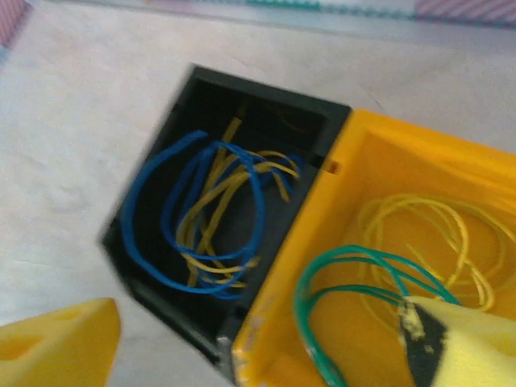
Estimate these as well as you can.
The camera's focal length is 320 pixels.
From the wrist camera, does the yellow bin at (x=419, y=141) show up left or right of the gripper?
right
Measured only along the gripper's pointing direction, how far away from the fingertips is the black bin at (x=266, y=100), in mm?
130
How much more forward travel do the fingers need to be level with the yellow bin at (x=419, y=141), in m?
0.080
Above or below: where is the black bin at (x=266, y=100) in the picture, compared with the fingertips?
above
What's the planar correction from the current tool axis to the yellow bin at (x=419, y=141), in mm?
78 right and 28 up
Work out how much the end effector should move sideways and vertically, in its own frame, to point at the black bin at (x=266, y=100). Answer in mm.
5 right and 39 up
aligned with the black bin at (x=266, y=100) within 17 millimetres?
no
